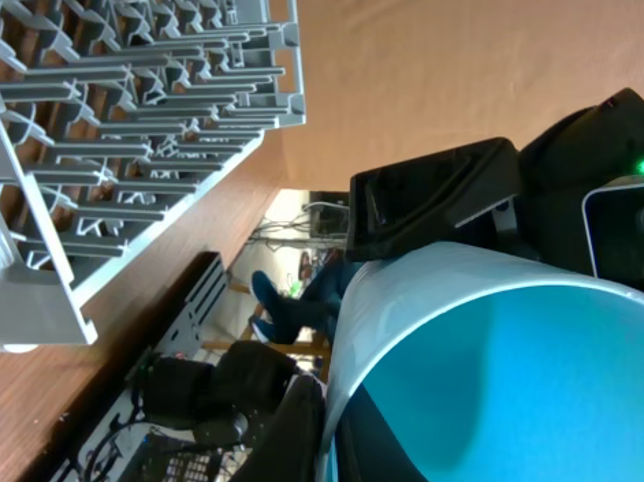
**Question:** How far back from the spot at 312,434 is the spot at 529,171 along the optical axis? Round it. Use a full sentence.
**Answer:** Taking the spot at 312,434 as the reference, the spot at 529,171 is farther away by 0.13 m.

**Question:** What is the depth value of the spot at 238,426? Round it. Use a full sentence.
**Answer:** The spot at 238,426 has a depth from the camera of 0.40 m.

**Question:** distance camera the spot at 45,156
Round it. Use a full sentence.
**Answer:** The camera is separated from the spot at 45,156 by 0.33 m.

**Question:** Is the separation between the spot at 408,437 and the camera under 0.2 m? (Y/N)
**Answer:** Y

